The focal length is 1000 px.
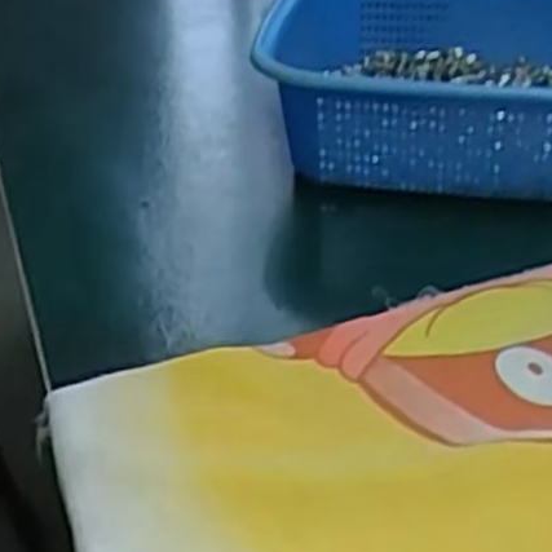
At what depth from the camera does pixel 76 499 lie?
37.0 cm

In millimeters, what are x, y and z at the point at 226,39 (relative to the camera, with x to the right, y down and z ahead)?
(-38, -185, 788)

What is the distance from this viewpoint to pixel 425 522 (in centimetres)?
34.1

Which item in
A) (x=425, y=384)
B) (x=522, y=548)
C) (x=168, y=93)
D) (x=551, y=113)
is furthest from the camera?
(x=168, y=93)

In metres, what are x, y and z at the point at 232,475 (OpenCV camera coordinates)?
(-0.016, 0.072, 0.366)

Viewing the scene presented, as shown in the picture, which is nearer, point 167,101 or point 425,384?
point 425,384

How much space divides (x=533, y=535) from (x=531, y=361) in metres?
0.09

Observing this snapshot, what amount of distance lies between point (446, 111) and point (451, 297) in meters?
0.10

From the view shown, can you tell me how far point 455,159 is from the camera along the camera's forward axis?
1.665 feet

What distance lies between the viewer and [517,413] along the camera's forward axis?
389mm

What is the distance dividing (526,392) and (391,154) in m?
0.17

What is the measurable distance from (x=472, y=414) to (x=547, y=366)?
0.131ft

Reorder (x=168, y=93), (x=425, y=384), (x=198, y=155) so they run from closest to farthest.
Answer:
(x=425, y=384) < (x=198, y=155) < (x=168, y=93)

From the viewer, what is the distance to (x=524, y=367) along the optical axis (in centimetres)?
40.3

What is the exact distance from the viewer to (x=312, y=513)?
34.8cm

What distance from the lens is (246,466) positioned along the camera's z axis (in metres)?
0.37

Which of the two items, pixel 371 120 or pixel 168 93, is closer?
pixel 371 120

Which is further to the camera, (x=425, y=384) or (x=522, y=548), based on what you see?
(x=425, y=384)

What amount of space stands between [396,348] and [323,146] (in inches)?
5.55

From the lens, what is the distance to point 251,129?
0.61 metres

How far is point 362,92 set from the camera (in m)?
0.49

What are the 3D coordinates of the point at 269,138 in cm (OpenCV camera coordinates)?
(-0.4, -8.0, 58.9)
